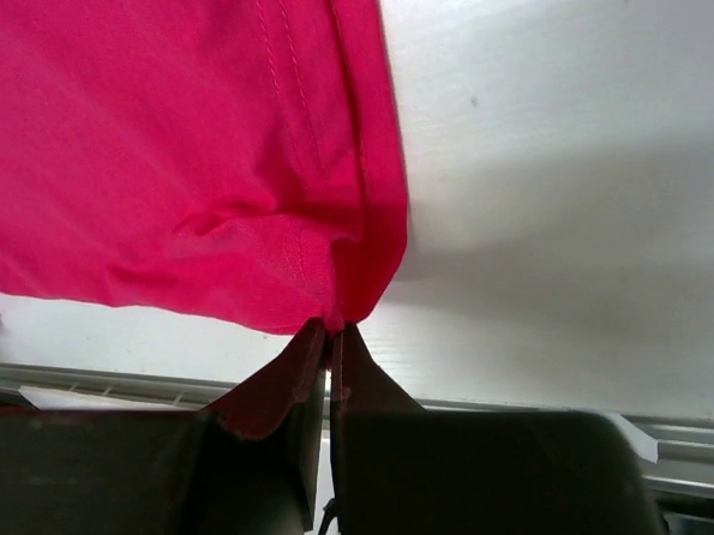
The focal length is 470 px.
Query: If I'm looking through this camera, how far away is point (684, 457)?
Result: Maybe 19.3 cm.
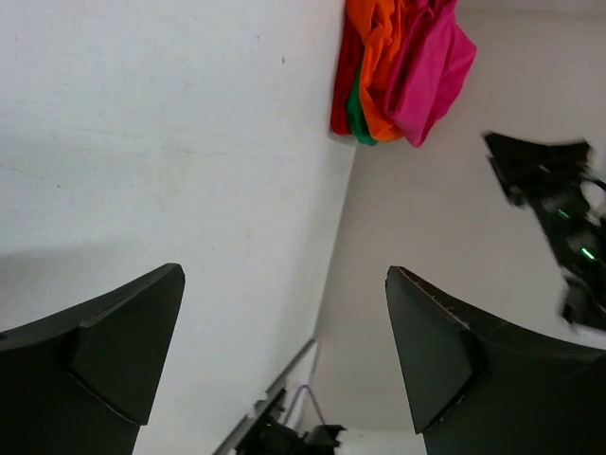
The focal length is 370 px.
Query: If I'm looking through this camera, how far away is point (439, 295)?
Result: Maybe 10.7 cm.
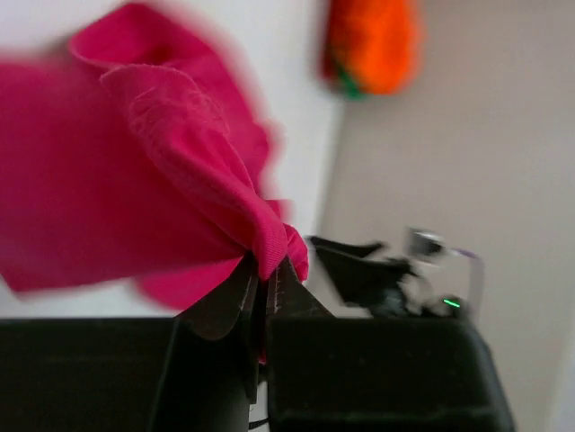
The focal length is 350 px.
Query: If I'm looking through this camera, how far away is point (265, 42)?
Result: Maybe 47.6 cm.
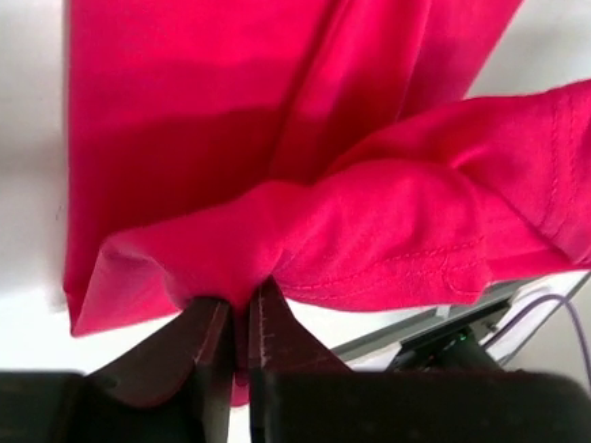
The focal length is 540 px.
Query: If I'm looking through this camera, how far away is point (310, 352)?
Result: Maybe 8.9 cm.
